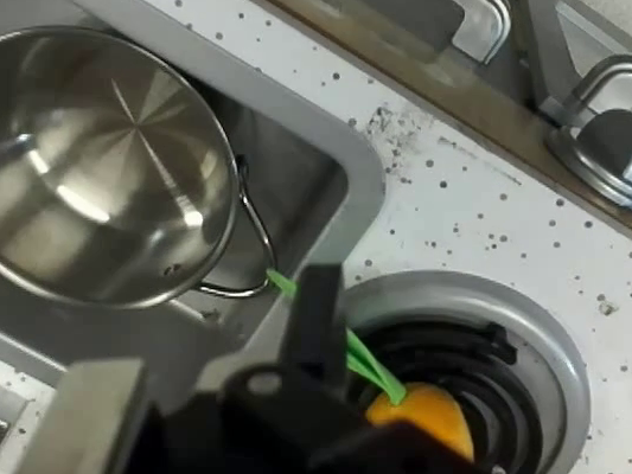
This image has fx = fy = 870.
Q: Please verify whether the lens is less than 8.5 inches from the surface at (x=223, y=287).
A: No.
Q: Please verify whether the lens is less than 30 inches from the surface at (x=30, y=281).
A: Yes.
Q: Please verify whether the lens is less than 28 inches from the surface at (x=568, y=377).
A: Yes.
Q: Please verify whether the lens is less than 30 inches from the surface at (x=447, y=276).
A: Yes.
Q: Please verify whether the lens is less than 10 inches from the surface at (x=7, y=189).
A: No.
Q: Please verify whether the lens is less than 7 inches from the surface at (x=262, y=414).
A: Yes.
